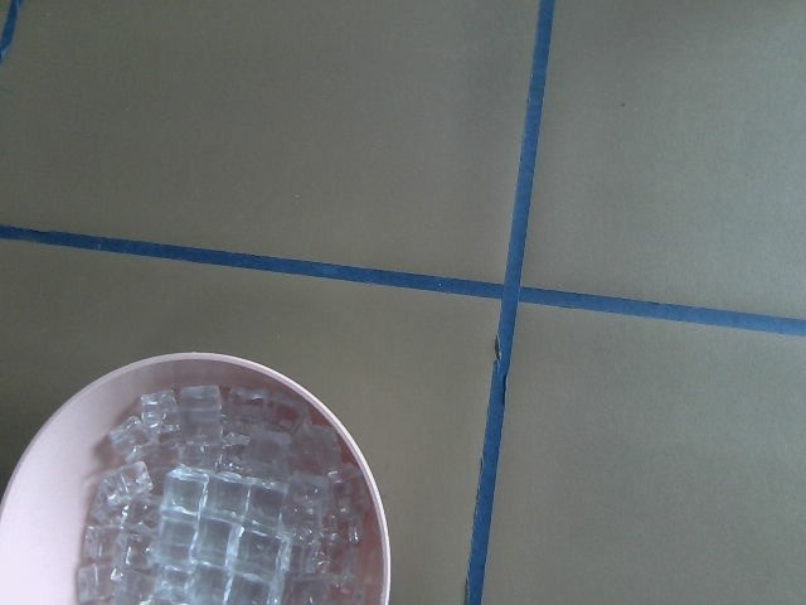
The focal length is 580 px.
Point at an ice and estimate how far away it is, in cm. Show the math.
Location: (96, 586)
Opposite edges: (78, 584), (111, 582)
Apparent span = sqrt((111 - 78)**2 + (584 - 582)**2) = 33 px
Actual span ~ 1.9 cm
Distance from the camera = focal length * actual span / apparent span = 580 * 1.9 / 33 = 33.4 cm
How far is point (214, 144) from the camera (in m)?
0.416
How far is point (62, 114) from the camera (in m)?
0.433
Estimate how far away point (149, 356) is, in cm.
40.0
